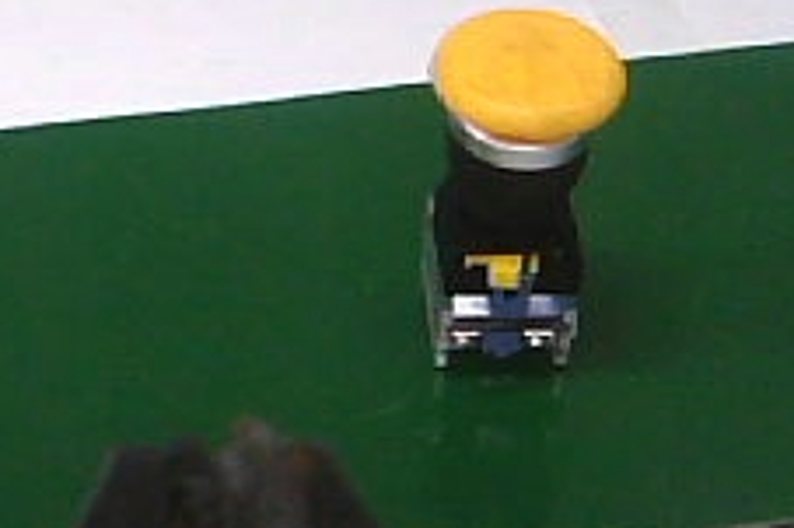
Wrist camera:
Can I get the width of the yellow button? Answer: Roughly 0.037 m
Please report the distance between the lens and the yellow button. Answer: Roughly 0.339 m
